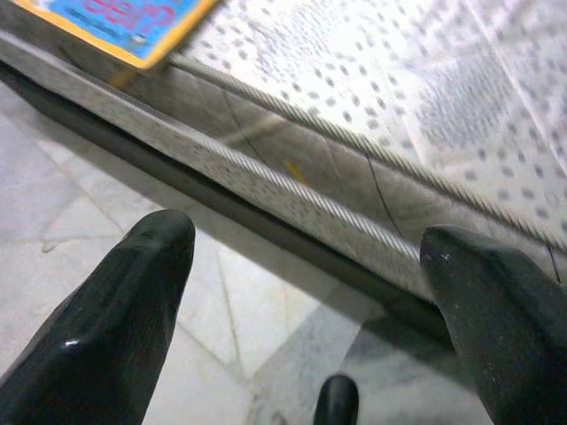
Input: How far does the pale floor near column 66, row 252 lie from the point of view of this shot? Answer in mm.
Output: 742
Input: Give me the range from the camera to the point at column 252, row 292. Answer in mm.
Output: 682
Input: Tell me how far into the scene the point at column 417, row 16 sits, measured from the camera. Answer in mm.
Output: 344
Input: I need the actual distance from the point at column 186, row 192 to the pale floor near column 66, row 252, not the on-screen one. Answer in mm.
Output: 278
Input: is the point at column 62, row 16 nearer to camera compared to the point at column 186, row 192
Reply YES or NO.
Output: YES
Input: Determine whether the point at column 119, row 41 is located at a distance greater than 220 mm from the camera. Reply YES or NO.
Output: YES
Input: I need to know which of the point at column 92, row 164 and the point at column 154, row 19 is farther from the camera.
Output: point at column 92, row 164
